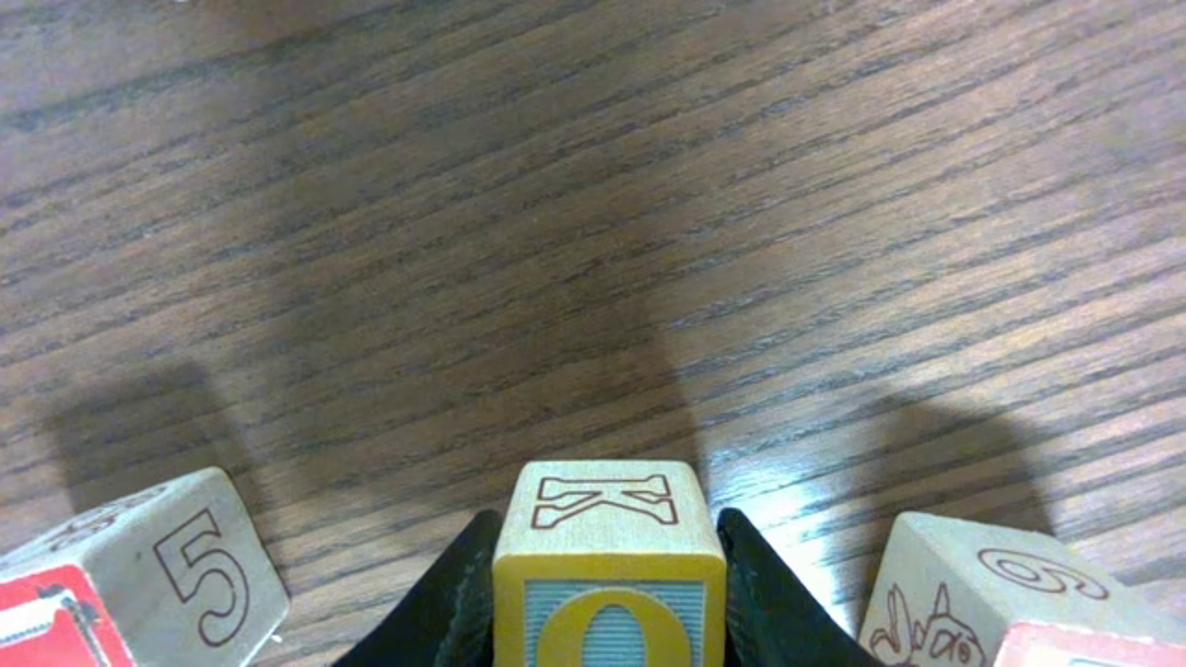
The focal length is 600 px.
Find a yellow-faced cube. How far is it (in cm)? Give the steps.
Location: (606, 554)
Endpoints: (493, 564), (725, 564)
Size in the image = 725 - 493 = 232 px
True size ≈ 2.7 cm
Depth = focal length × true size / size in the image = 600 × 2.7 / 232 = 7.0 cm
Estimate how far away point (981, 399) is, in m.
0.101
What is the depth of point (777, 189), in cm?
9.5
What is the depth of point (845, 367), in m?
0.100
